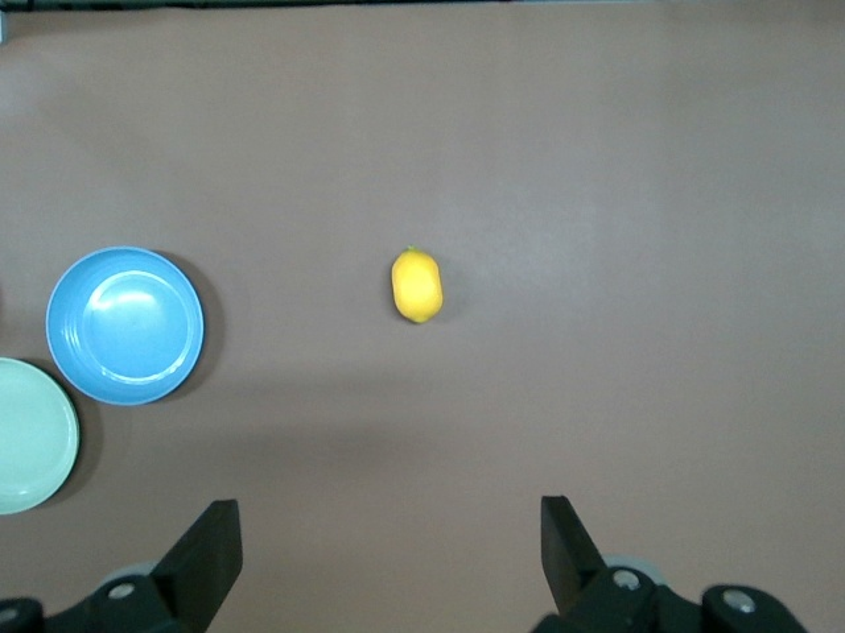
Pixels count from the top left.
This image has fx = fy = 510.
How long is the yellow lemon located at (416, 284), as best you can tell?
Options: 88.2 centimetres | 18.8 centimetres | 40.7 centimetres | 8.7 centimetres
8.7 centimetres
Is the yellow lemon located at (416, 284) small enough across to fit a 3 centimetres opening?
Options: No | Yes
No
Measure how far the blue plate located at (124, 326) and the yellow lemon located at (416, 284) are from each other.
Options: 81.8 centimetres | 38.5 centimetres
38.5 centimetres
